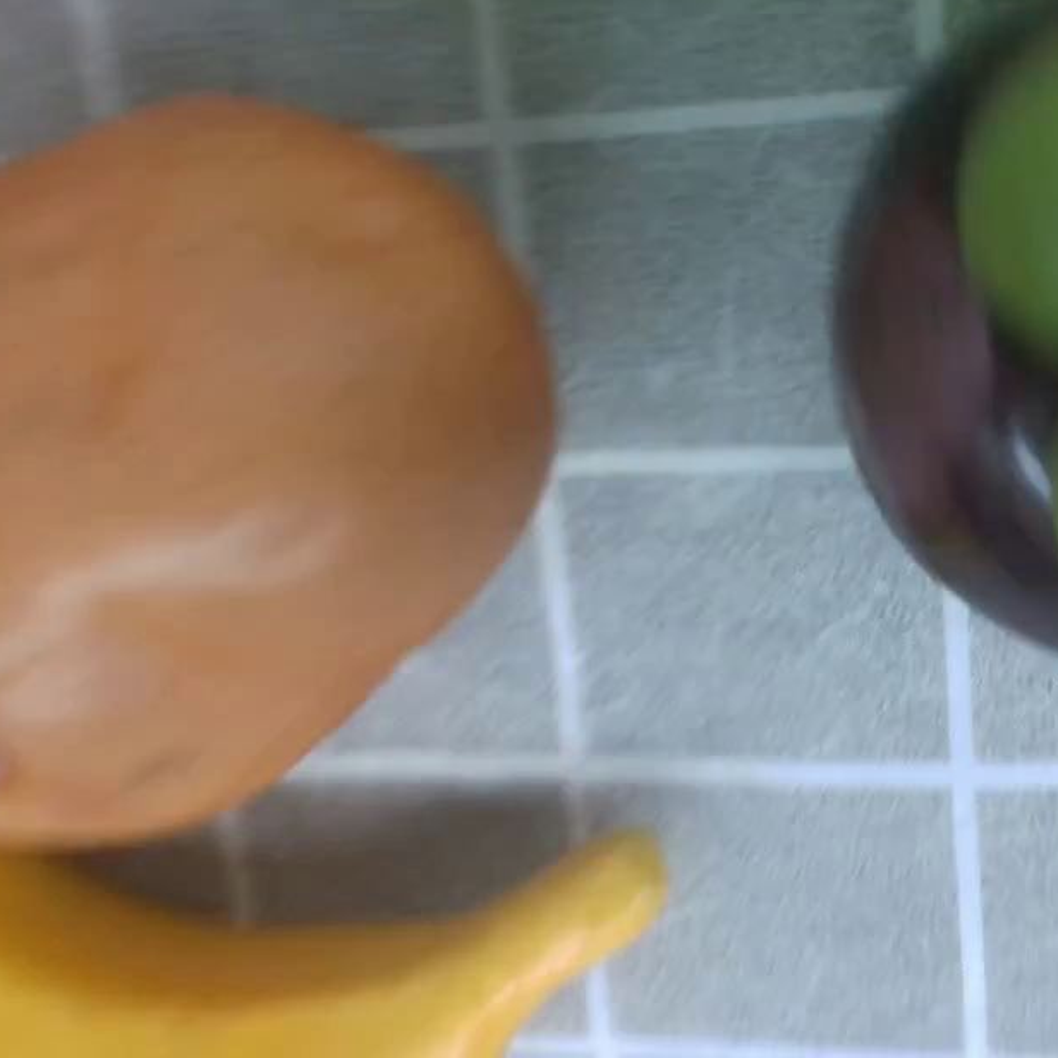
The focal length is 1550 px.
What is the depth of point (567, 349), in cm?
18.7
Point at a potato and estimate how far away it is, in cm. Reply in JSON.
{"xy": [129, 445], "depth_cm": 13.6}
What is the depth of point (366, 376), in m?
0.139
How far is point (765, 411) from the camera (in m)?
0.183
